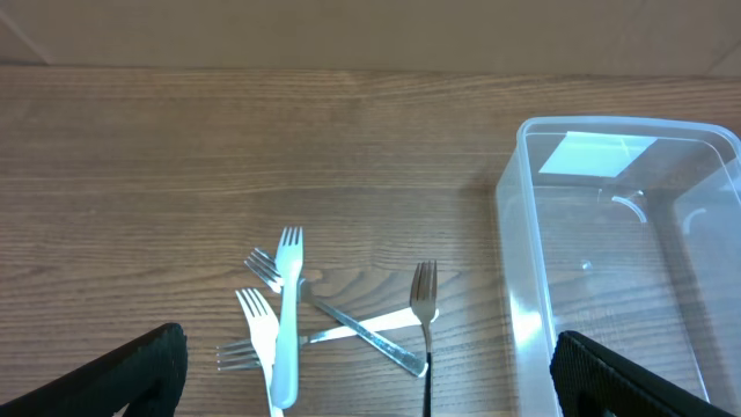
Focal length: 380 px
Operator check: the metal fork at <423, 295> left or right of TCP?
right

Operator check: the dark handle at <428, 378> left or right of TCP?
right

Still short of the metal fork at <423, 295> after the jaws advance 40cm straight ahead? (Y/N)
N

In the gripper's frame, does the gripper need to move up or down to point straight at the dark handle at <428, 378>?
down

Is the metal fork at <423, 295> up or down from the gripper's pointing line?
down

